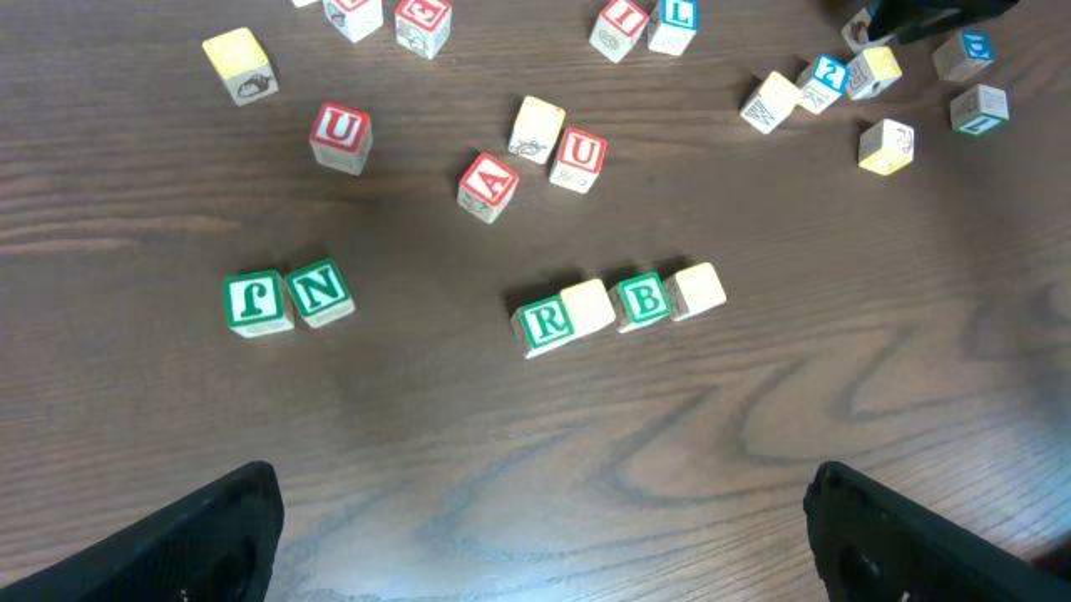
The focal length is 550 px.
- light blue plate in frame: NO.
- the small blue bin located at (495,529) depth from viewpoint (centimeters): Small blue bin not found.
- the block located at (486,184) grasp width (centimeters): 3.4
